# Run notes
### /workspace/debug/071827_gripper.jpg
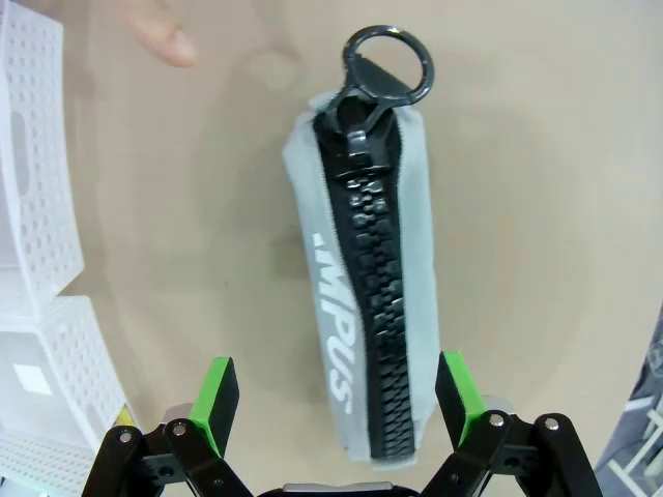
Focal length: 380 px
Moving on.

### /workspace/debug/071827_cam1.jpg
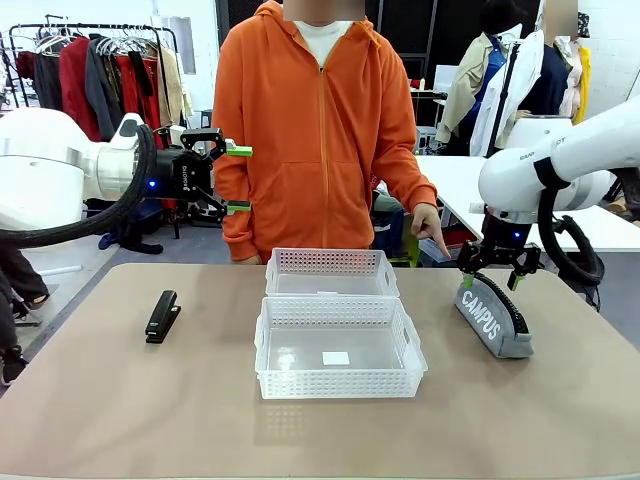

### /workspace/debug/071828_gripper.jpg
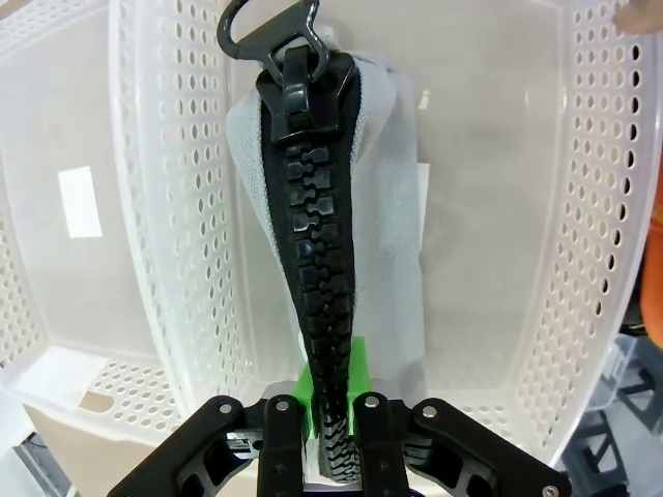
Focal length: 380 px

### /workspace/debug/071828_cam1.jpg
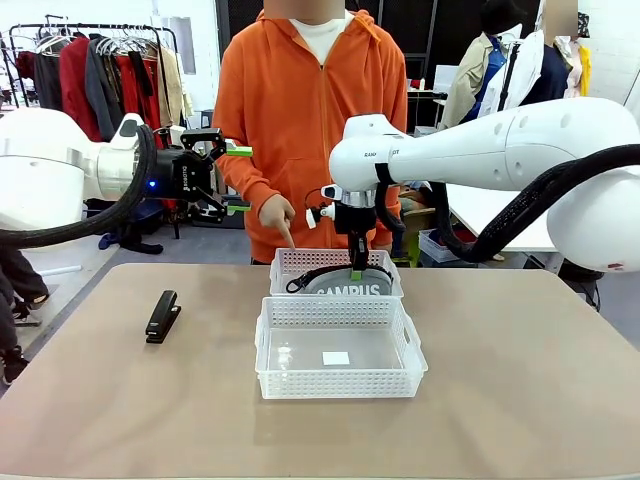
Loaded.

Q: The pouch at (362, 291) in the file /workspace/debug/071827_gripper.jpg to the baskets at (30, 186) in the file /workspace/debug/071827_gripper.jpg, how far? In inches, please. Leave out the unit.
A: 7.9
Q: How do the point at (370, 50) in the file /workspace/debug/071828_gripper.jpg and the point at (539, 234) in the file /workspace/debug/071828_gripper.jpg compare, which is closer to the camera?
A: point at (370, 50) in the file /workspace/debug/071828_gripper.jpg
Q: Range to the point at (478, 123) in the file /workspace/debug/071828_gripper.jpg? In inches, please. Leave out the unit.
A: 7.1
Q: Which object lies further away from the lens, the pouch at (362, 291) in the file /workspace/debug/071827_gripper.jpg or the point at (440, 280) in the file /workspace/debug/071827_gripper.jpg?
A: point at (440, 280) in the file /workspace/debug/071827_gripper.jpg
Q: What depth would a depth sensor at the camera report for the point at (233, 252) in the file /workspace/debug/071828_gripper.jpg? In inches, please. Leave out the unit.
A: 8.5
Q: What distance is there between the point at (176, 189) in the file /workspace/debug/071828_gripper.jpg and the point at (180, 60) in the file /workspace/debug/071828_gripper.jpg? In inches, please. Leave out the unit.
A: 2.4
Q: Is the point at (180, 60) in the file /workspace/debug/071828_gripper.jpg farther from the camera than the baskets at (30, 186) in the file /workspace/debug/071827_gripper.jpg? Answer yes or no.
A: No.
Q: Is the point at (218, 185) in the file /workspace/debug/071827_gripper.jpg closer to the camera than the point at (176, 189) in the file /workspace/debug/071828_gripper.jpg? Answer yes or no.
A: No.
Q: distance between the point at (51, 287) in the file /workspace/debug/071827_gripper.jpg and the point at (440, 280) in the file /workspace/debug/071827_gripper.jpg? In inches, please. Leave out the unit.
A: 10.1
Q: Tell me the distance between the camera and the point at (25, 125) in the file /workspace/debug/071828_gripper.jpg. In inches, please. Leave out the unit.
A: 8.0
